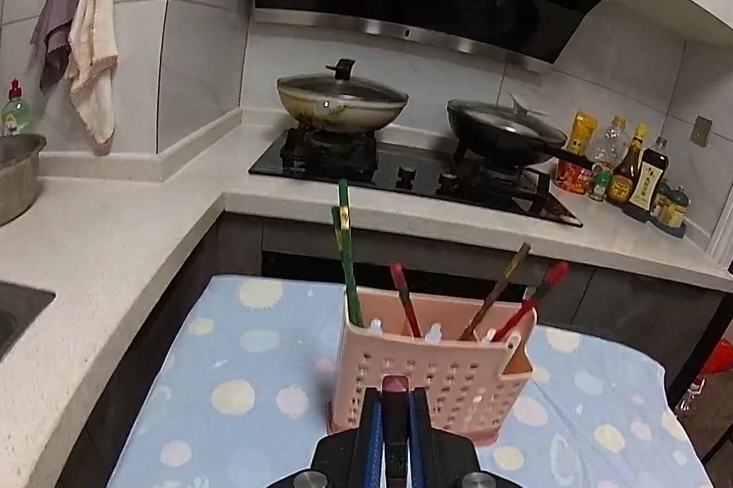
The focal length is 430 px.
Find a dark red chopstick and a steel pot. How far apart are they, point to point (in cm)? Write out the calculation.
Dark red chopstick: at (550, 278), depth ≈ 34.3 cm
Steel pot: at (342, 102), depth ≈ 83.9 cm
Gap in the image plane ≈ 45.3 cm
Depth gap = 83.9 - 34.3 = 49.6 cm
Total distance = sqrt(gap in the image plane^2 + depth gap^2) = sqrt(45.3^2 + 49.6^2) = 67.2 cm
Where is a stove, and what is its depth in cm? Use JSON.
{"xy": [357, 162], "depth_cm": 97.6}
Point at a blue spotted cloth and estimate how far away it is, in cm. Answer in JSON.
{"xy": [233, 415], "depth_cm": 39.4}
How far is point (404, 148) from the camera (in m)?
1.208
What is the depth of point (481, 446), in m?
0.430
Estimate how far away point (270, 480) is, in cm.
34.6
